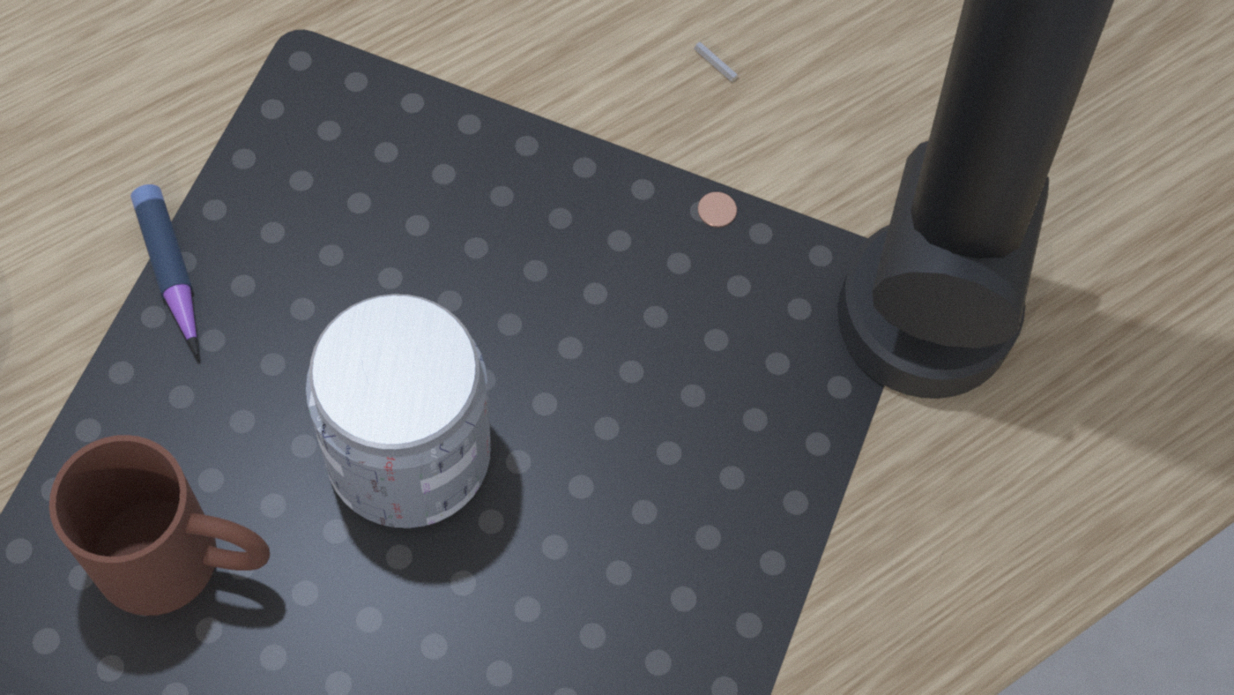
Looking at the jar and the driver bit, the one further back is the driver bit.
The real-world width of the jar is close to 3 inches.
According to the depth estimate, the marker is 39 inches from the camera.
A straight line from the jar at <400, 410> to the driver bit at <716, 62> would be 13 inches long.
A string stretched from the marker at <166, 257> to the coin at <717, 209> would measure 12 inches.
